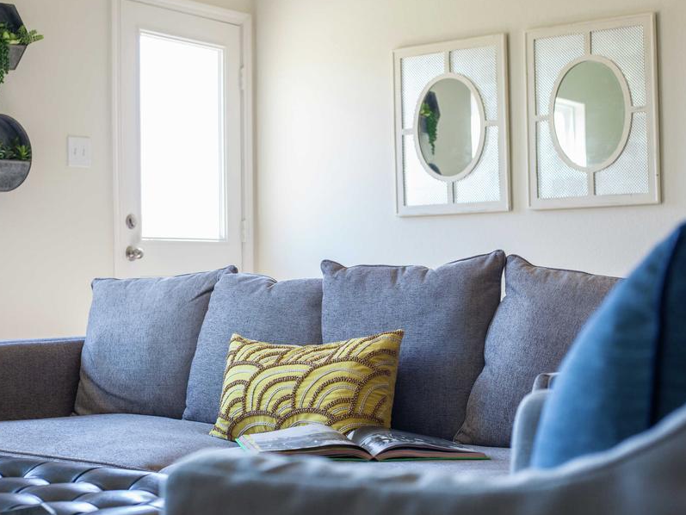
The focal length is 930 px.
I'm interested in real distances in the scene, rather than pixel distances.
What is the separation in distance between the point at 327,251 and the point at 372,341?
242 centimetres

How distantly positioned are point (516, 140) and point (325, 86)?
1.10 meters

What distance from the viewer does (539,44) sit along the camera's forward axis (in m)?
4.05

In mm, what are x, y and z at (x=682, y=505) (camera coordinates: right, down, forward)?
(257, 188, 710)

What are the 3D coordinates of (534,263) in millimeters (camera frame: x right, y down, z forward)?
(838, 28, 4075)

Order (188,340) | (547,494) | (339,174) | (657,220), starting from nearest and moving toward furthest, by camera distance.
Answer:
1. (547,494)
2. (188,340)
3. (657,220)
4. (339,174)

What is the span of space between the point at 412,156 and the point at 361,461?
8.56ft

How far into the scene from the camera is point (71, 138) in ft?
13.4

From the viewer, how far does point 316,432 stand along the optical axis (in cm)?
204

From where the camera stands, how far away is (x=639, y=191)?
381 cm

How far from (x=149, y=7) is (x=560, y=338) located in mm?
3025

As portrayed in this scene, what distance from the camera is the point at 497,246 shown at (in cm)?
417

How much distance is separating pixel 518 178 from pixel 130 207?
1.79m

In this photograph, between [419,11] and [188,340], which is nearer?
[188,340]

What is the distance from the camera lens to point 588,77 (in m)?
3.95

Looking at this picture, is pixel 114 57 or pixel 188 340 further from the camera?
pixel 114 57

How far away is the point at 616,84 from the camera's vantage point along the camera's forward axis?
3.87 metres

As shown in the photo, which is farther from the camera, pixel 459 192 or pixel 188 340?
pixel 459 192

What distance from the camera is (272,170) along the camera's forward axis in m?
4.93

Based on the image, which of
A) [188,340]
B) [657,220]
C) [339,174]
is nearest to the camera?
[188,340]

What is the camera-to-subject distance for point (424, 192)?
4.40 meters

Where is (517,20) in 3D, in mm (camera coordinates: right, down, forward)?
(771, -1047, 4124)

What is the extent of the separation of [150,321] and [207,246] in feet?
5.86
